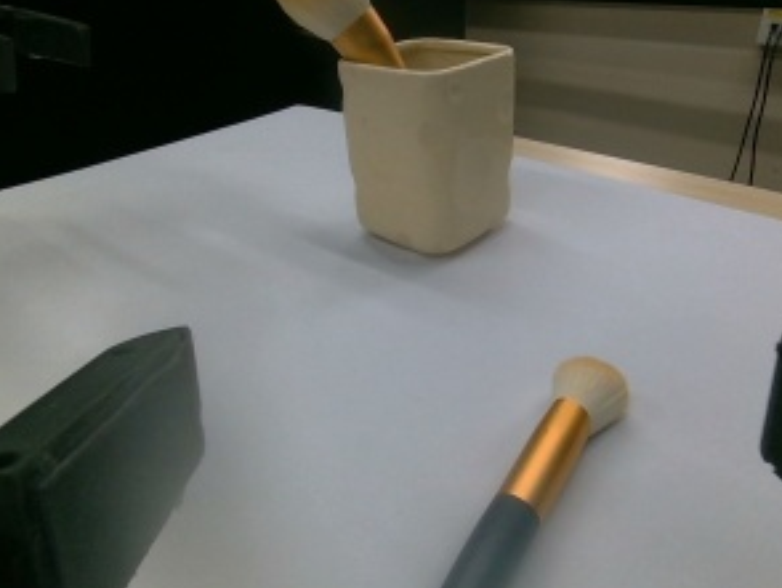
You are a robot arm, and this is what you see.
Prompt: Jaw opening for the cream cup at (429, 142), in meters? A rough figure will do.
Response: 0.10 m

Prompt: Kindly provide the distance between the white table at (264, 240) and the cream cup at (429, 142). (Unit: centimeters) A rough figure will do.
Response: 14 cm

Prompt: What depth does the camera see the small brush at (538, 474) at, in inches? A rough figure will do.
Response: 7 in

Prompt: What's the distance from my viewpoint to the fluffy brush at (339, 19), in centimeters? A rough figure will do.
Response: 30 cm

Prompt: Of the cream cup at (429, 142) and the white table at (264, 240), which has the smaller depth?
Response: The cream cup

